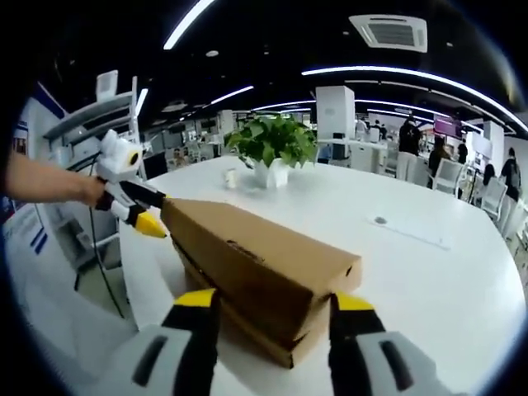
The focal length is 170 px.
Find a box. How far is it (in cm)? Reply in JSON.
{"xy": [277, 275], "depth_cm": 10.5}
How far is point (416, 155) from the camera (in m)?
1.833
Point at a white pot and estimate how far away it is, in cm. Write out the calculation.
Location: (274, 176)
Endpoints: (256, 176), (288, 171)
Span in the image = sqrt((288 - 256)**2 + (176 - 171)**2) = 32 px
True span ~ 14.2 cm
Depth = focal length * true span / span in the image = 170 * 14.2 / 32 = 75.4 cm
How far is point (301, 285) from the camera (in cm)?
9.5
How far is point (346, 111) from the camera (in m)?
4.168
